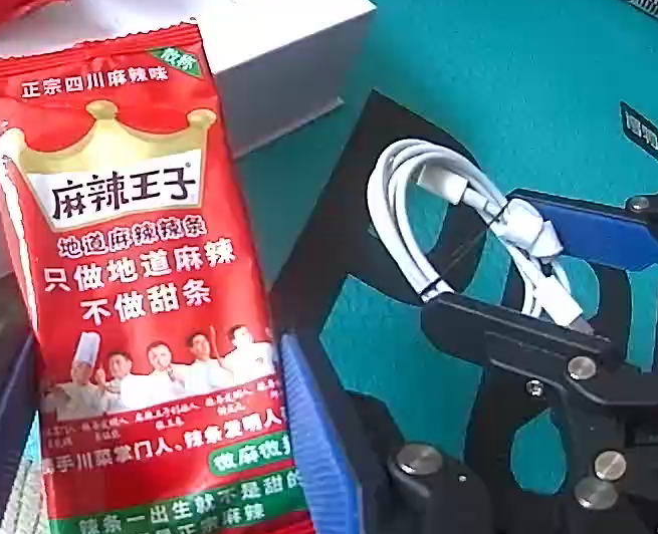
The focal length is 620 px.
### Of the two, the surface at (172, 235) and the surface at (498, 110), which is closest to the camera?
(A) the surface at (172, 235) (B) the surface at (498, 110)
A

### I'd like to know which is nearer the camera: the surface at (461, 67) or the surface at (605, 318).
(A) the surface at (605, 318) (B) the surface at (461, 67)
A

### Estimate the distance between the camera and the surface at (364, 65).
(A) 31.3 centimetres (B) 14.7 centimetres (C) 66.4 centimetres (D) 140.8 centimetres
A

### is the camera less than 64 centimetres away from the surface at (655, 159)
(A) No (B) Yes
B

### Find out if the surface at (366, 308) is farther than 40 centimetres from the camera
(A) Yes (B) No
B

